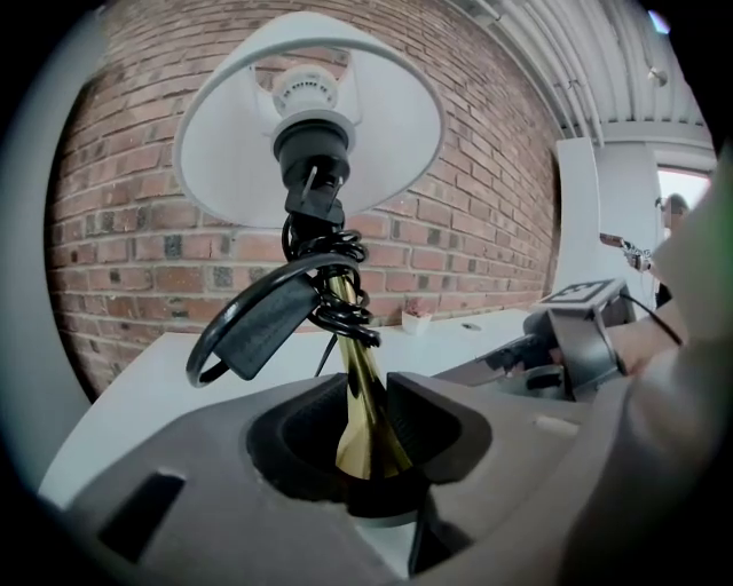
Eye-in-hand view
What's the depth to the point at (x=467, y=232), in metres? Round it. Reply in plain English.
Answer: Estimated at 0.46 m.
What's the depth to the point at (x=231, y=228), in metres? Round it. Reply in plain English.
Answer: Estimated at 0.25 m.
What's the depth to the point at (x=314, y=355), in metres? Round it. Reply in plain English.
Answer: Estimated at 0.27 m.
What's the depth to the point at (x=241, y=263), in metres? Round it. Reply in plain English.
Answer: Estimated at 0.27 m.
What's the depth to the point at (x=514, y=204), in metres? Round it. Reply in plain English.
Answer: Estimated at 0.54 m.
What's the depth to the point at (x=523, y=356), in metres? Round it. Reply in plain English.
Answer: Estimated at 0.09 m.
